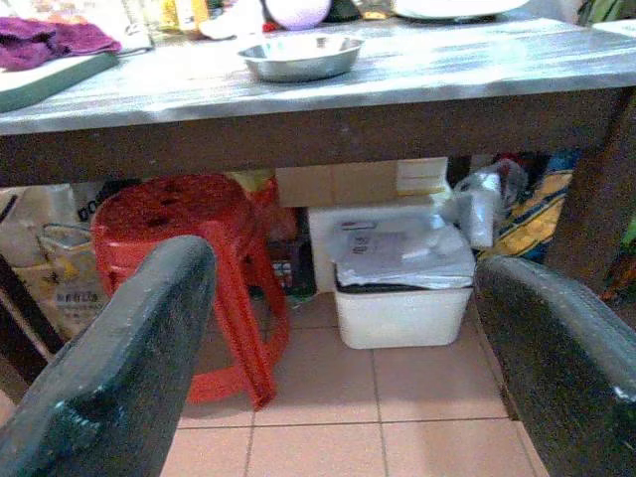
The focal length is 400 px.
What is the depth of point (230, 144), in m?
0.475
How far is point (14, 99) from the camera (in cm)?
47.0
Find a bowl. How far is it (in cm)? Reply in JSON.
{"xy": [283, 67], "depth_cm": 44.6}
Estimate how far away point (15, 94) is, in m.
0.471
